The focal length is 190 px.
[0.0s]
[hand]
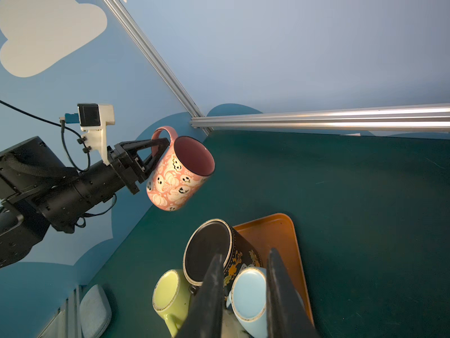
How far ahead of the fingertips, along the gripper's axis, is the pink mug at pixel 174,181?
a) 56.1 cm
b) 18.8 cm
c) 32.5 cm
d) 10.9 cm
b) 18.8 cm

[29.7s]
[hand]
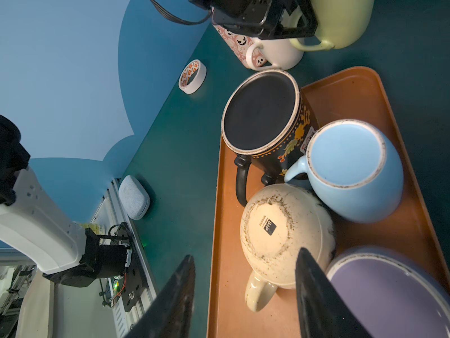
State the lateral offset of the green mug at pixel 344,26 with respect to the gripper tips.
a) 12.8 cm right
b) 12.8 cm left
a) 12.8 cm right

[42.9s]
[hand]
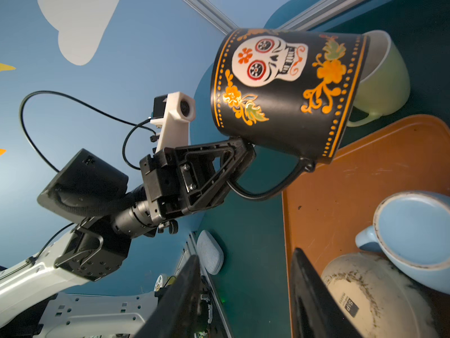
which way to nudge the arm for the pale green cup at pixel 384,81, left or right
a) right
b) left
a) right

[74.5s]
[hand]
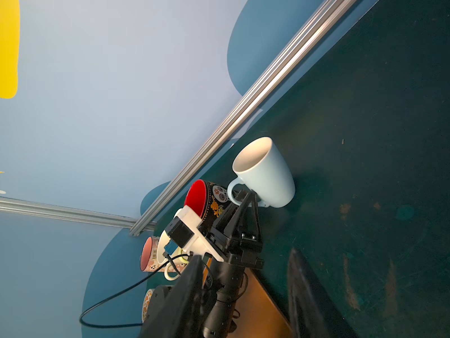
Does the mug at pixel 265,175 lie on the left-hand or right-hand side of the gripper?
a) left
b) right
b) right

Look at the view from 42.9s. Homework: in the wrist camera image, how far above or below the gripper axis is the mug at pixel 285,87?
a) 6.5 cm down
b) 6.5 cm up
b) 6.5 cm up

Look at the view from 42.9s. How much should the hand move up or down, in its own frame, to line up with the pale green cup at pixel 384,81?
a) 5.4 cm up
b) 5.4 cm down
a) 5.4 cm up

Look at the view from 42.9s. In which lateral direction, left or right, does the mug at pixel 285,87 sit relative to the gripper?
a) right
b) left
a) right

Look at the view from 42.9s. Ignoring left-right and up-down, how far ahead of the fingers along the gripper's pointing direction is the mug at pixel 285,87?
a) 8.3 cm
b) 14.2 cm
a) 8.3 cm

